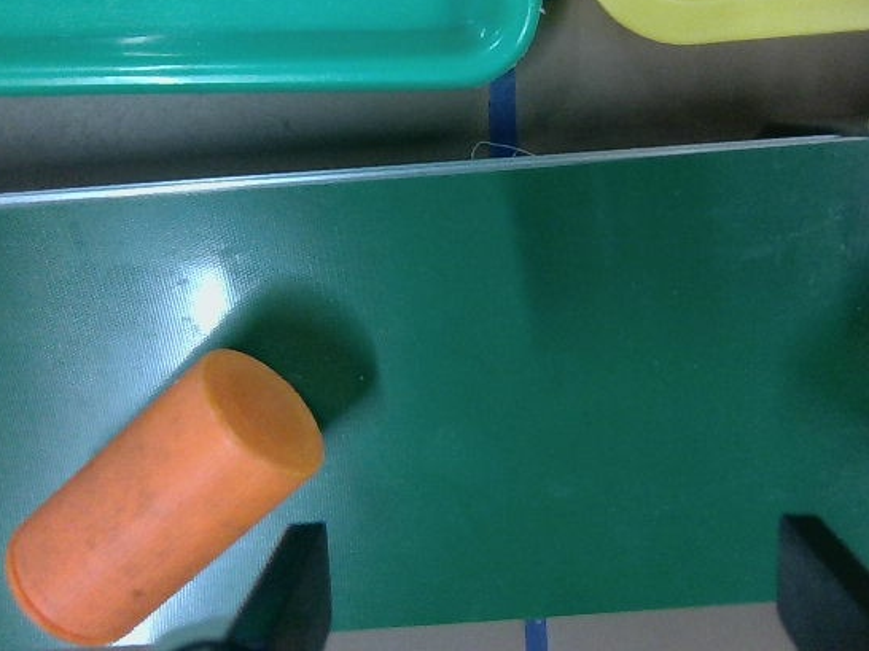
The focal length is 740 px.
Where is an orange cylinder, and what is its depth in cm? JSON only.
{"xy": [226, 443], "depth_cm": 19.1}
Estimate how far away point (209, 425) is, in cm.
19.2
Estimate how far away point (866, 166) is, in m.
0.21
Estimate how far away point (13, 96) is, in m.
0.25
